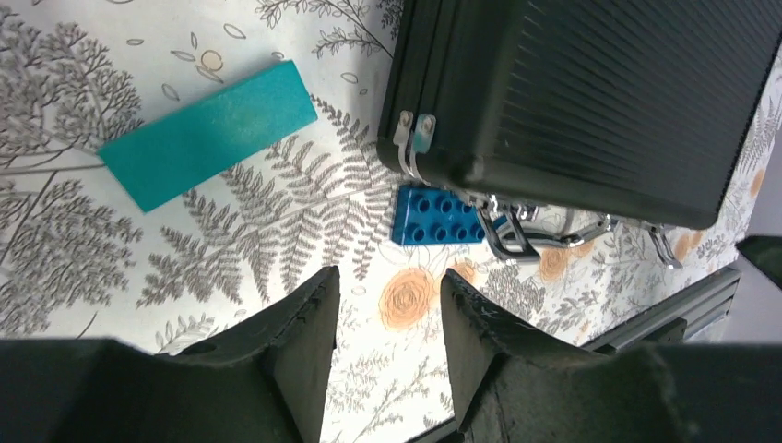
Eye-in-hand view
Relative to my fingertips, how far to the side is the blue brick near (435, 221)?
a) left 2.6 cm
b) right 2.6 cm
b) right 2.6 cm

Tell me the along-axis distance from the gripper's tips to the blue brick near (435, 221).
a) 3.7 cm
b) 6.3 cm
b) 6.3 cm

